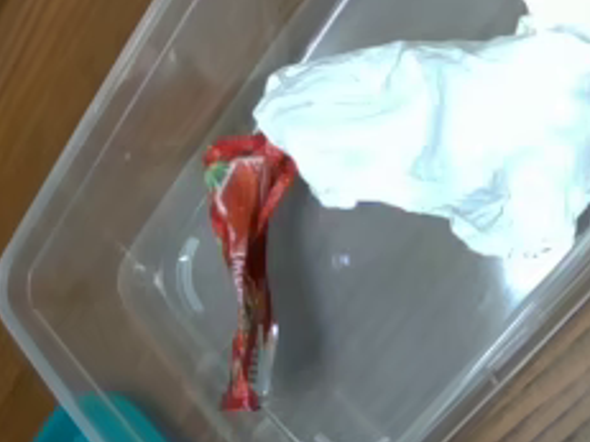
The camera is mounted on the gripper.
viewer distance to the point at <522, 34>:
12.8 in
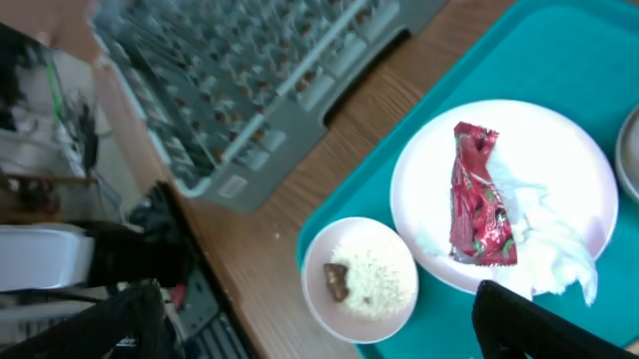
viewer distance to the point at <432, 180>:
13.2 in
